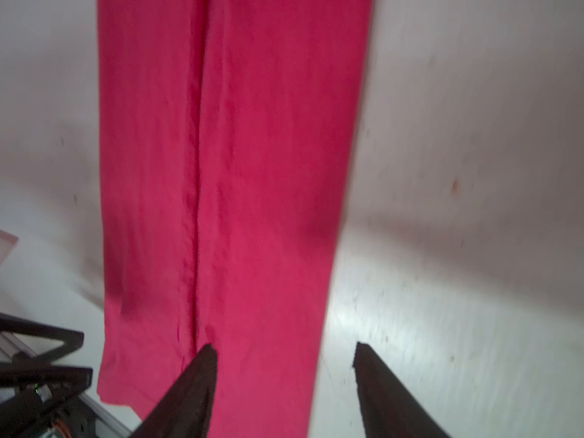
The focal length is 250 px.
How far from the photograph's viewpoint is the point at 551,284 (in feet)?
0.395

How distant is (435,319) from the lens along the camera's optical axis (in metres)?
0.142

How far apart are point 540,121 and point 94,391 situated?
0.472 m

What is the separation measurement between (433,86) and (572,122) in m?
0.058

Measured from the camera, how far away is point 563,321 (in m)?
0.120

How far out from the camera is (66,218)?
28.4 cm

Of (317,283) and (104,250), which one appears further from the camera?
(104,250)

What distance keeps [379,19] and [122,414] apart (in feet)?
1.390

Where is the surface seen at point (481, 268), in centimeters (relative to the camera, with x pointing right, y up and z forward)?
(9.8, -2.4, 13.0)

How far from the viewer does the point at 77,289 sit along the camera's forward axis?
0.291m

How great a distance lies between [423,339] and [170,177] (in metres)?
0.215

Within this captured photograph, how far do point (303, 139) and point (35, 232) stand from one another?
390 millimetres

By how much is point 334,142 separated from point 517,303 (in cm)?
12.3

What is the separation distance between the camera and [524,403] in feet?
0.426

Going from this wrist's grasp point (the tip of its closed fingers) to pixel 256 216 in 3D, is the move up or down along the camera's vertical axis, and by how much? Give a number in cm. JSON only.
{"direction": "up", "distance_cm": 5.1}

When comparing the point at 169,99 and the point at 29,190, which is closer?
the point at 169,99

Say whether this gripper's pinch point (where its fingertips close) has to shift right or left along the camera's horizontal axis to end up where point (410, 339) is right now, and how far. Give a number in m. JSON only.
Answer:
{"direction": "right", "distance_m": 0.074}

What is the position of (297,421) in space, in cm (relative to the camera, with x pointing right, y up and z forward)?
(0.4, -14.1, 18.5)

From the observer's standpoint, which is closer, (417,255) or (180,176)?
(417,255)

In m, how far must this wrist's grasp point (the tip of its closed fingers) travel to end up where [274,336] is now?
0.095

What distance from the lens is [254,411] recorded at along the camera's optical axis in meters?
0.199

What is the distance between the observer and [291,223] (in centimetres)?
16.8

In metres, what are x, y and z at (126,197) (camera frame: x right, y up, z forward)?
(-0.161, 0.020, 0.233)

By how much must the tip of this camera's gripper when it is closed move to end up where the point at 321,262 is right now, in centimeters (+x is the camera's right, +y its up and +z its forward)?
(2.3, 2.3, 6.9)

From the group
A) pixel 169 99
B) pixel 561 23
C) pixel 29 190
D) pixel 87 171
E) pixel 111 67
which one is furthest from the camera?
pixel 29 190

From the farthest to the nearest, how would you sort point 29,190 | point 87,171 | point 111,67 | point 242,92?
point 29,190
point 87,171
point 111,67
point 242,92

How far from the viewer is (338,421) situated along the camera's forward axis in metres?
0.172
